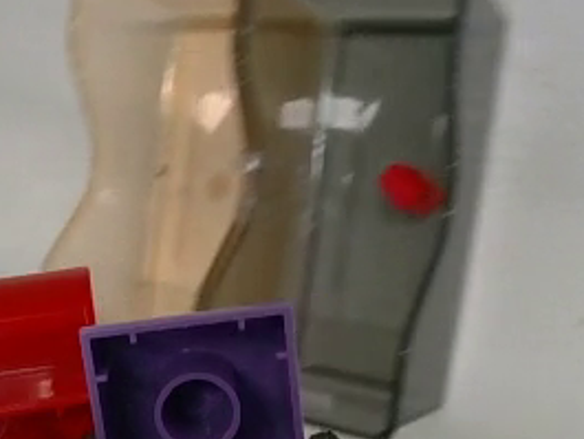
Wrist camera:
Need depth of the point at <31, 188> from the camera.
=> The point at <31, 188> sits about 0.443 meters away.
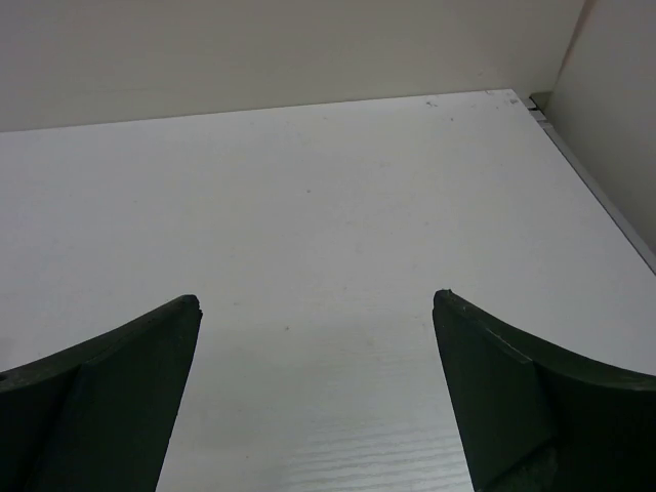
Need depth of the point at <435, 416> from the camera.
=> The point at <435, 416> sits about 0.246 meters away.
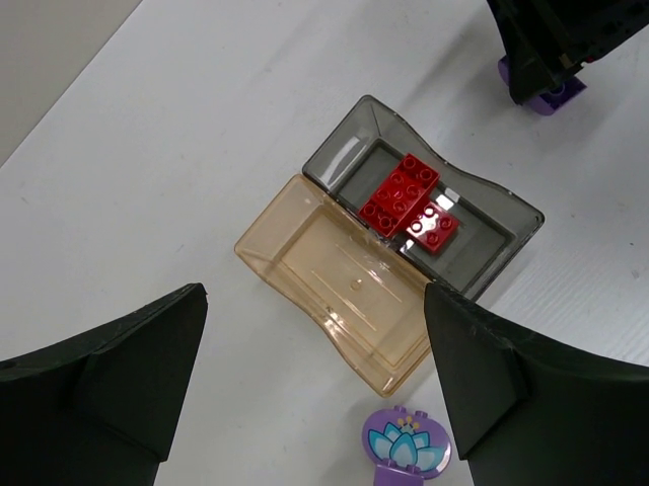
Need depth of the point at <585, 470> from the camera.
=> The point at <585, 470> sits about 0.061 meters away.
